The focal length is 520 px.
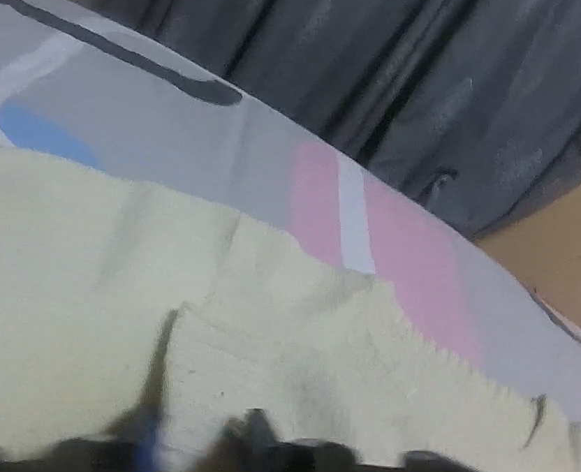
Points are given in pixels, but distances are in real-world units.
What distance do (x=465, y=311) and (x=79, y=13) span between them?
0.375 meters

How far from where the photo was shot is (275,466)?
103 mm

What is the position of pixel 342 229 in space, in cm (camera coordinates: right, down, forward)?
(3.3, -0.4, 33.2)

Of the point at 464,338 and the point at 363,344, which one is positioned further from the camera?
the point at 464,338

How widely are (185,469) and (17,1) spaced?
0.371 meters

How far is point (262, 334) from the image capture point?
8.00 inches

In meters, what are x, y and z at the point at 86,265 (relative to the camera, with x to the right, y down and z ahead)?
(-0.074, 0.010, 0.180)

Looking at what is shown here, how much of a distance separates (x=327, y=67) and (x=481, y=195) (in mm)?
484

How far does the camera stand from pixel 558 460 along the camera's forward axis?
0.905ft

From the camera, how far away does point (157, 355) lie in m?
0.167

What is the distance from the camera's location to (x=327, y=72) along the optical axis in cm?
120.7

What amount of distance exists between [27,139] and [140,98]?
108 mm

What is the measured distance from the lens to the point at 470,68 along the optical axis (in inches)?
44.68

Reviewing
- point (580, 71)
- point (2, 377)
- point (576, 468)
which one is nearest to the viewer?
point (2, 377)

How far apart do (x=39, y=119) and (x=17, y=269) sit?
11.2cm

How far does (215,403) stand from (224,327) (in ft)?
0.122

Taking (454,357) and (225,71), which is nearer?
(454,357)

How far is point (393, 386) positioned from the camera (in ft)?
0.768

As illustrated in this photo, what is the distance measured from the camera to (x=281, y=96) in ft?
4.021

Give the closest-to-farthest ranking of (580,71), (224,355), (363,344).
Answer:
(224,355) → (363,344) → (580,71)

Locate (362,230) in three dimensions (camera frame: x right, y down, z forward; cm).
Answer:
(4.9, -0.4, 34.9)

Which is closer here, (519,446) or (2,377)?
(2,377)

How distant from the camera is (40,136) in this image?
229 millimetres
